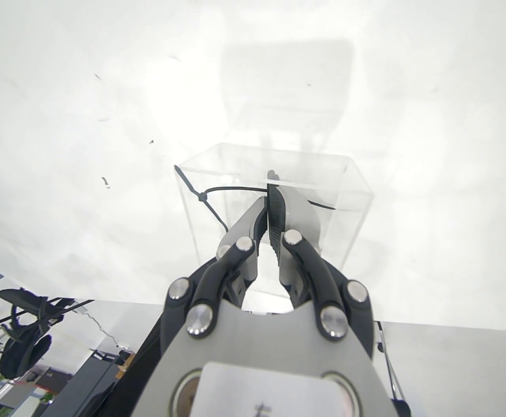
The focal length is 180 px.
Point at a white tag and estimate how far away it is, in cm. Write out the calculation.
Location: (229, 390)
Endpoints: (197, 389), (340, 389)
Size in the image = 340 - 197 = 143 px
Actual size ≈ 3.6 cm
Distance = focal length * actual size / size in the image = 180 * 3.6 / 143 = 4.5 cm
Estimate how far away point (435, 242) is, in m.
0.126
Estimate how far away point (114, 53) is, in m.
0.106
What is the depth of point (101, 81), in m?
0.116
